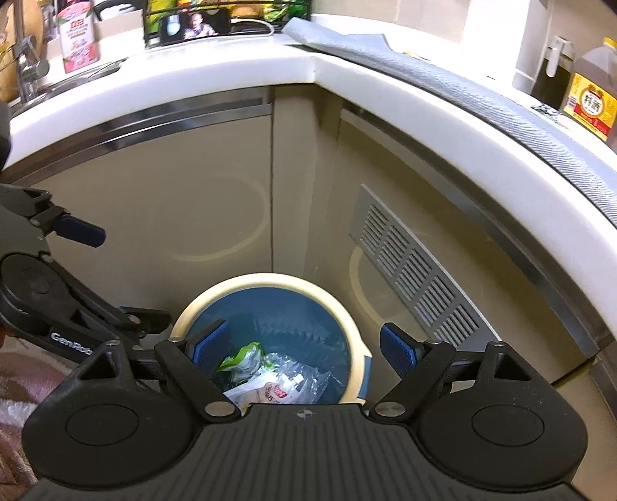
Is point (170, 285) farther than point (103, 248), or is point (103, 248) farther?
point (170, 285)

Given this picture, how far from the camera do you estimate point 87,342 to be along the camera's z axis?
0.316ft

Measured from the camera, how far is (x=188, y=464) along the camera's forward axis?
0.038 metres

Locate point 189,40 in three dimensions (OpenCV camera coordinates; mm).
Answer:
(-255, -472, 459)

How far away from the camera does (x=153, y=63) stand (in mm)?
269

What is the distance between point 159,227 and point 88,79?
1.120 ft

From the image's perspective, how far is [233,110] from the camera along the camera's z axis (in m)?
0.294

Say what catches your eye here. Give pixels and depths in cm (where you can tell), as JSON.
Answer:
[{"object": "grey cloth", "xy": [385, 50]}, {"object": "phone", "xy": [196, 23], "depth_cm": 44.4}, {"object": "green wrapper", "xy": [242, 358], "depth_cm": 52.2}, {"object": "tap", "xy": [30, 69]}, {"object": "white countertop", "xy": [231, 73], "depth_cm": 25.3}, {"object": "pouch", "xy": [266, 389], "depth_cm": 51.9}]

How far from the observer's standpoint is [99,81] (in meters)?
0.233

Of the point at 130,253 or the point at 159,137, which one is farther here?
the point at 130,253

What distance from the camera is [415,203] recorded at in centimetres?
25.8

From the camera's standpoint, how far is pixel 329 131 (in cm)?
35.0

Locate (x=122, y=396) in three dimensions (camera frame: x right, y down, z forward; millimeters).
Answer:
(-44, 33, 52)

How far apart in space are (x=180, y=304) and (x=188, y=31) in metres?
0.581

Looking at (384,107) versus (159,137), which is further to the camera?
(159,137)

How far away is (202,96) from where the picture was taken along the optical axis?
0.861ft

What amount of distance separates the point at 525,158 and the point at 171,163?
344 mm

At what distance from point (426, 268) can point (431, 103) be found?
159 millimetres
